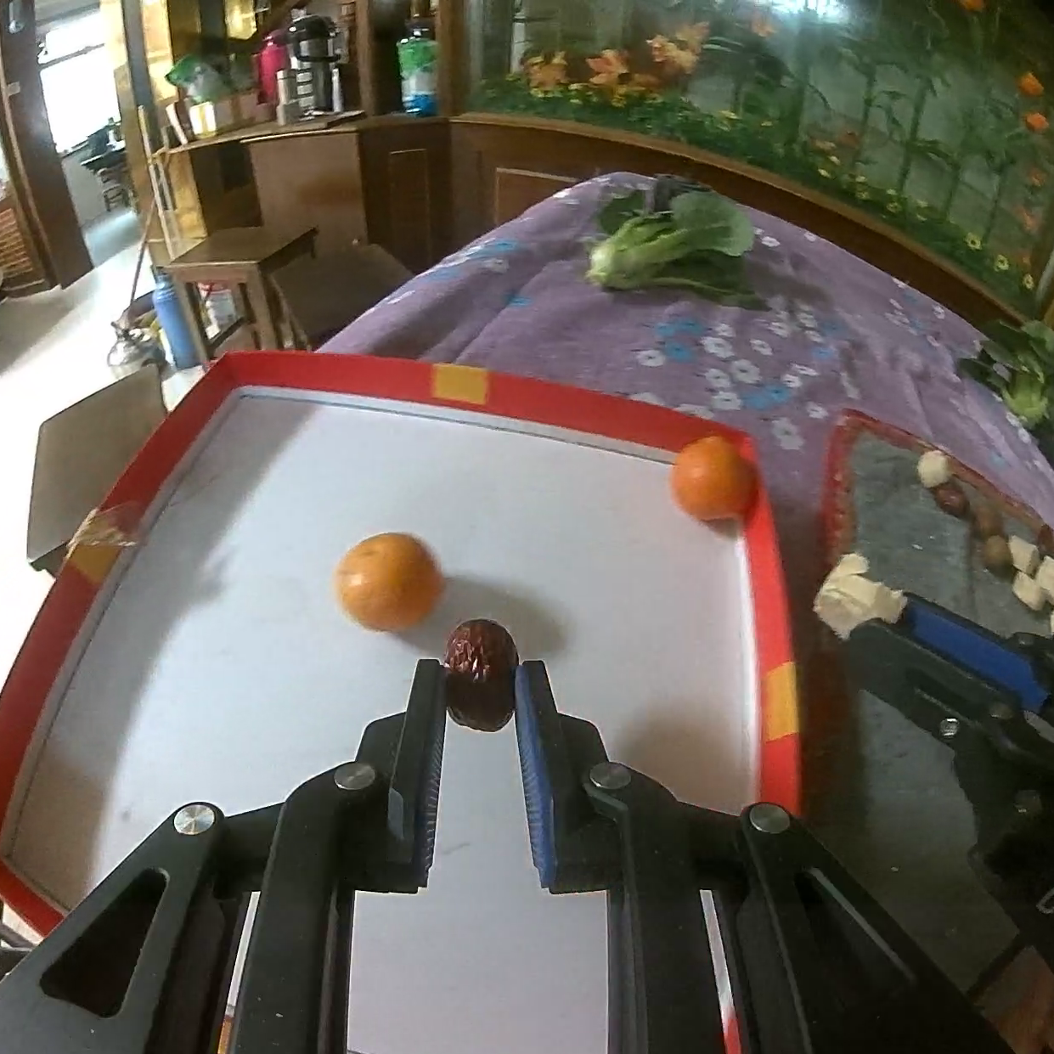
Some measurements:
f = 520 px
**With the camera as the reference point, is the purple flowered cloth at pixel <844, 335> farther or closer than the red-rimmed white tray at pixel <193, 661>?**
Farther.

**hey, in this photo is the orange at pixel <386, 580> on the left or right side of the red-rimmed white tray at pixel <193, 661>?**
Right.

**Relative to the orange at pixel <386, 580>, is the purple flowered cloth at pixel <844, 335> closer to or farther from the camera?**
Farther.

